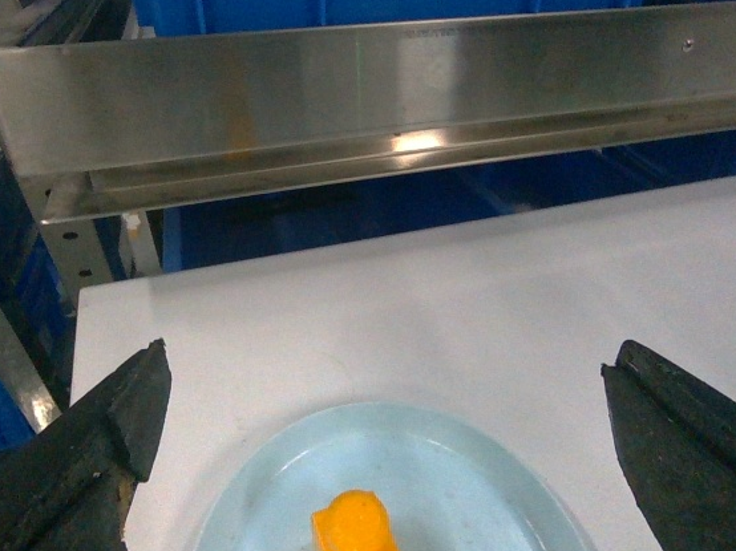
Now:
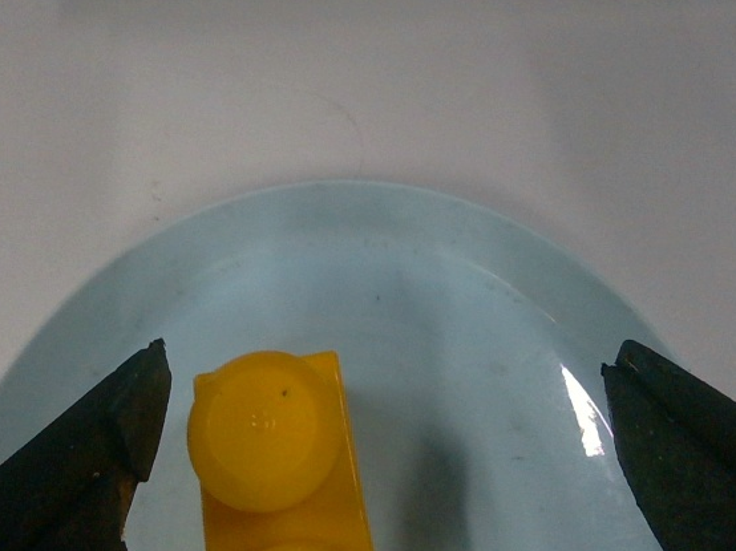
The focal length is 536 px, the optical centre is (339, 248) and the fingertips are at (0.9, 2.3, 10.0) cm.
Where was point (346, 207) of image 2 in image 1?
[353, 418]
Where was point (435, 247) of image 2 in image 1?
[404, 433]
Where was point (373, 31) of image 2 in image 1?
[342, 308]
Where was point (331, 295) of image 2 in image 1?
[353, 469]
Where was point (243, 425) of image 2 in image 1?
[351, 519]
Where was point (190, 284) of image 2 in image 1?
[276, 477]
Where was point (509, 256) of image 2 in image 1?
[444, 432]
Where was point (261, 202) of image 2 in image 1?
[309, 423]
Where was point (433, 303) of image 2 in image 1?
[409, 465]
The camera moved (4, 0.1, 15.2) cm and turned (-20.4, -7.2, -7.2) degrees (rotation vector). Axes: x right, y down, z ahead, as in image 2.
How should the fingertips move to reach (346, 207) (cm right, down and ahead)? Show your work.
Match in image 1: (353, 418)
Lens distortion: small
With the camera's turn undone = (353, 418) rotated by (20.4, 7.2, 7.2) degrees = (410, 227)
Disparity in x = 410 - 346 = 64 px
Pixels from centre = 410 - 339 = 71 px
Depth = (focal length × move right - pixels from centre × move ahead) / disparity = (536 × 4 - 71 × 15.2) / 64 = (2144 - 1079.2) / 64 = 1064.8 / 64 = 16.6 cm
Right of the camera = (x - centre x) × depth / focal length = (346 - 339) × 16.6 / 536 = 0.2 cm
Down from the camera = (y - centre y) × depth / focal length = (207 - 248) × 16.6 / 536 = -1.3 cm
Offset = (right, down, depth) - fingertips = (0.2, -1.3, 16.6) - (0.9, 2.3, 10.0) = (-0.7, -3.6, 6.6) cm
Between the fingers? no
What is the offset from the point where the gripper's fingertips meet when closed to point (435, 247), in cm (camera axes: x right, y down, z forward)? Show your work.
Match in image 1: (404, 433)
Lens distortion: small
With the camera's turn undone = (404, 433) rotated by (20.4, 7.2, 7.2) degrees = (457, 248)
Disparity in x = 457 - 435 = 22 px
Pixels from centre = 457 - 339 = 118 px
Depth = (focal length × move right - pixels from centre × move ahead) / disparity = (536 × 4 - 118 × 15.2) / 22 = (2144 - 1793.6) / 22 = 350.4 / 22 = 15.9 cm
Right of the camera = (x - centre x) × depth / focal length = (435 - 339) × 15.9 / 536 = 2.8 cm
Down from the camera = (y - centre y) × depth / focal length = (247 - 248) × 15.9 / 536 = 0.0 cm
Offset = (right, down, depth) - fingertips = (2.8, 0.0, 15.9) - (0.9, 2.3, 10.0) = (1.9, -2.3, 5.9) cm
Between the fingers? no
